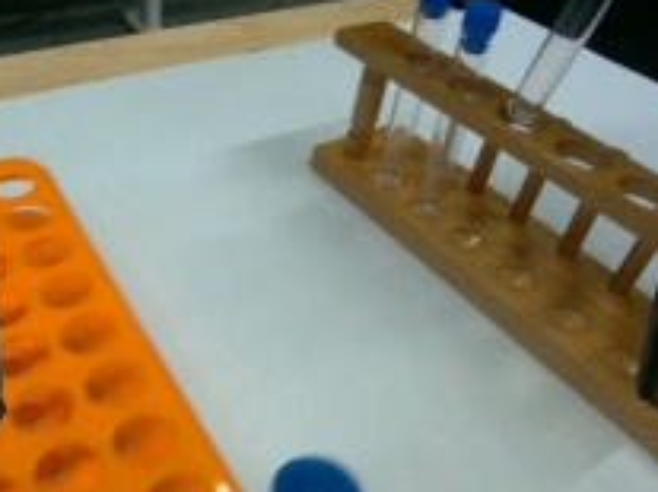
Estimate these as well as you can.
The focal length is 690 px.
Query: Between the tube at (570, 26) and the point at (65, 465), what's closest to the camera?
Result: the point at (65, 465)
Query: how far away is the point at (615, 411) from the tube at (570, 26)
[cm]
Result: about 15.6cm
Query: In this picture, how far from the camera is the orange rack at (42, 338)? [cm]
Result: about 21.3cm
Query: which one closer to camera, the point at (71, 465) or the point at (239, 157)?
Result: the point at (71, 465)
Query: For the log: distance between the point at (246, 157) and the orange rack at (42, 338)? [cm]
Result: about 21.1cm
